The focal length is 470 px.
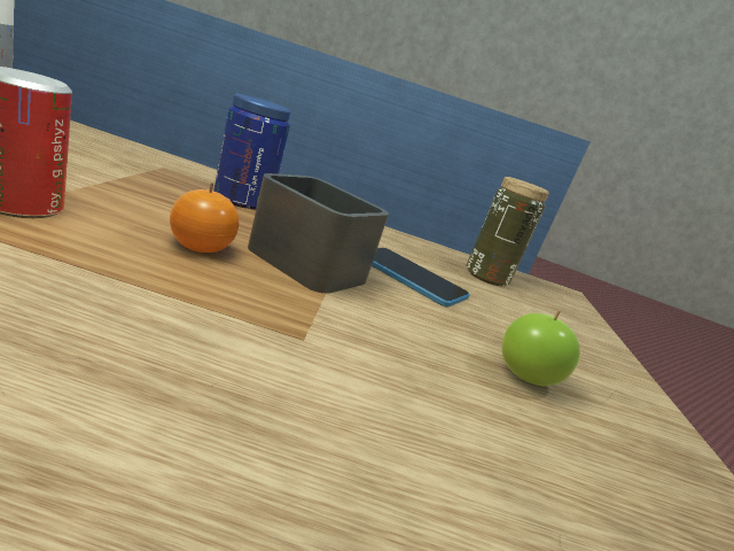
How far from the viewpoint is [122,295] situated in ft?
1.202

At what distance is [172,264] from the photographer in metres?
0.438

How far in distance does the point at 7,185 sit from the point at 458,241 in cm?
90.8

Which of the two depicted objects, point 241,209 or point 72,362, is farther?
point 241,209

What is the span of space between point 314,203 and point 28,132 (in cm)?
25.3

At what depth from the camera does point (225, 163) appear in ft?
2.088

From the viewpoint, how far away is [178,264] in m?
0.441

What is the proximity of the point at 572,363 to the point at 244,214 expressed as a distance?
1.458ft

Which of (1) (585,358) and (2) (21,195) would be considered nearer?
(2) (21,195)

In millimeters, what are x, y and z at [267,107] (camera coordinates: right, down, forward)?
(-129, -219, 607)

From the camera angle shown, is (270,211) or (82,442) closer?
(82,442)

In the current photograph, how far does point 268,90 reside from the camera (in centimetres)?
107.8

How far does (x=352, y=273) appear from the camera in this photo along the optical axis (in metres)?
0.504

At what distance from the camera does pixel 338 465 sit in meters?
0.273

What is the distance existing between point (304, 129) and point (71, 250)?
773 millimetres

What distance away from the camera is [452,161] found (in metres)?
1.080

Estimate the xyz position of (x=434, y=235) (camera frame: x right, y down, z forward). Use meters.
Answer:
(0.165, -0.097, 1.143)

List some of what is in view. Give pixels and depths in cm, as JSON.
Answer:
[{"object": "can", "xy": [33, 144], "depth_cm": 40.8}, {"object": "jar", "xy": [506, 231], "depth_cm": 65.1}, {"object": "bin", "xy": [315, 232], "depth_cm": 46.3}]
